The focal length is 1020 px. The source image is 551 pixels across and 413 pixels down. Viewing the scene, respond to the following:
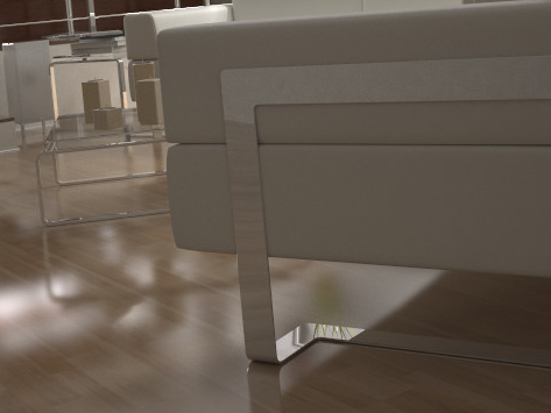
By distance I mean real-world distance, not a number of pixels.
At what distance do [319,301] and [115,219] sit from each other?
110 cm

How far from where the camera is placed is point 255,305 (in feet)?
5.81

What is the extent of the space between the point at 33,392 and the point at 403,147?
74 cm

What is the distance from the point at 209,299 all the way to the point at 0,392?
53cm

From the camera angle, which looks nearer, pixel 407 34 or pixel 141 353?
pixel 407 34

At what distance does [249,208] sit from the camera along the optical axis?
68.2 inches

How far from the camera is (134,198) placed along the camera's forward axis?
333cm

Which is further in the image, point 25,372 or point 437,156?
point 25,372

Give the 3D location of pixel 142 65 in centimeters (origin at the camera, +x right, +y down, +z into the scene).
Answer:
(-42, -44, 321)

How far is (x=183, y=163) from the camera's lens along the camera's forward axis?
5.87 feet

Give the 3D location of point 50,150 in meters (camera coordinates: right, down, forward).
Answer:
(-0.66, -0.16, 2.98)

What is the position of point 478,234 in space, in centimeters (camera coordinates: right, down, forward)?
(30, 4, 153)

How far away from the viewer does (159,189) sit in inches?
136

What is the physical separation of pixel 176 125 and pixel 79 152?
9.03 feet

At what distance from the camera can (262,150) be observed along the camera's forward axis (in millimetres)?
1698

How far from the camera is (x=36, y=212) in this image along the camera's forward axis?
3246 mm

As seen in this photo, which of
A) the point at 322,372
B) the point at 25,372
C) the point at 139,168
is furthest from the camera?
the point at 139,168

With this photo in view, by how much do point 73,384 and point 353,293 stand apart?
2.04 feet

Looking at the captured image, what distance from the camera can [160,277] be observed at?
238 cm

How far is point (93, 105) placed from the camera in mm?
3286

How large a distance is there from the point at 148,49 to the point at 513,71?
316 cm

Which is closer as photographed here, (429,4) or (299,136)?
(299,136)

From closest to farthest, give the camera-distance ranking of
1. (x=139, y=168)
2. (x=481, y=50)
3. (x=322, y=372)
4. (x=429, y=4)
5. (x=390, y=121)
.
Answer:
1. (x=481, y=50)
2. (x=390, y=121)
3. (x=322, y=372)
4. (x=139, y=168)
5. (x=429, y=4)
